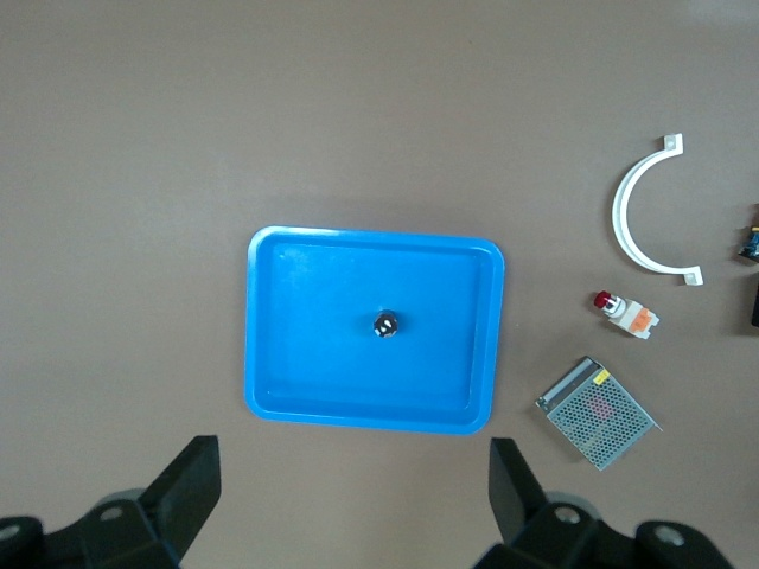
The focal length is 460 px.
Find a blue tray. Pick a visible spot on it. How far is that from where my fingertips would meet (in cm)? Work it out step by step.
Where the fingertips would meet: pixel (354, 463), depth ≈ 16.4 cm
Blue tray: pixel (320, 366), depth ≈ 64.0 cm
Forward = object depth − fingertip depth = 64.0 − 16.4 = 47.6 cm
Right of the fingertips ≈ -7.7 cm
Down from the fingertips ≈ 4.5 cm
Distance = √(forward² + right² + down²) = √(47.6² + (-7.7)² + 4.5²) = 48.4 cm
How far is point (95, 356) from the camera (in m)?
0.647
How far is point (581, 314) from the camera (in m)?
0.630
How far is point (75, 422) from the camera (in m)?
0.659
